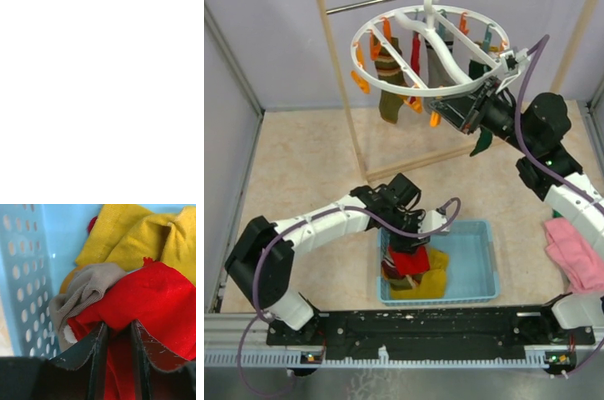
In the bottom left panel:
Input: How far must I translate sideways so my jaws align with the beige-grey sock @ (87, 286)? No need to be exact. Use a full sentence.
Output: The side-to-side move that centers the gripper on the beige-grey sock @ (87, 286) is 1 inch left.
Input: Does the hand's line of travel pass the red sock @ (161, 303) at a distance of 2 inches or less? Return a boolean.
Output: True
